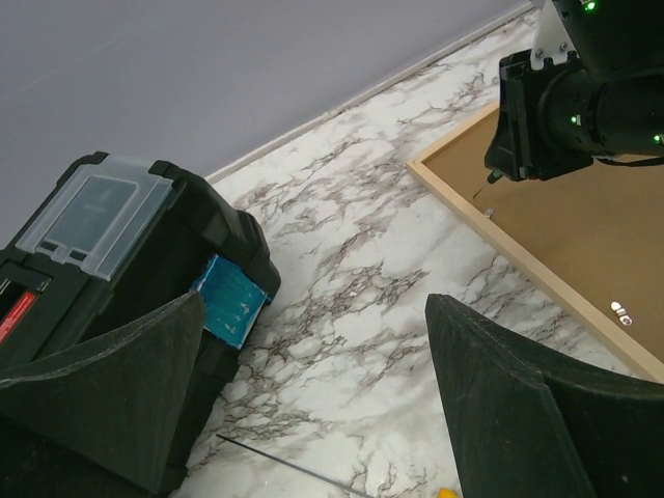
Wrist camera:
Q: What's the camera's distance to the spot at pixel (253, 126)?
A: The spot at pixel (253, 126) is at a depth of 65.0 cm.
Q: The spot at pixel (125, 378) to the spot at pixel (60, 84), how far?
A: The Euclidean distance from the spot at pixel (125, 378) to the spot at pixel (60, 84) measures 55.9 cm.
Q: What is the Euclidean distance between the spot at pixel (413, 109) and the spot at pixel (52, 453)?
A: Going straight from the spot at pixel (413, 109) to the spot at pixel (52, 453) covers 62.7 cm.
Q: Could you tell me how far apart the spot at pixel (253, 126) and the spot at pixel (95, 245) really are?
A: The spot at pixel (253, 126) and the spot at pixel (95, 245) sit about 37.1 cm from each other.
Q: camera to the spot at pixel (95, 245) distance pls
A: Measured from the camera, the spot at pixel (95, 245) is 34.5 cm away.
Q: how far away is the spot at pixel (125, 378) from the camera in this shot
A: From where the picture was taken, the spot at pixel (125, 378) is about 9.1 cm away.
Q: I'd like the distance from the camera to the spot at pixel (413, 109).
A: Measured from the camera, the spot at pixel (413, 109) is 61.6 cm away.
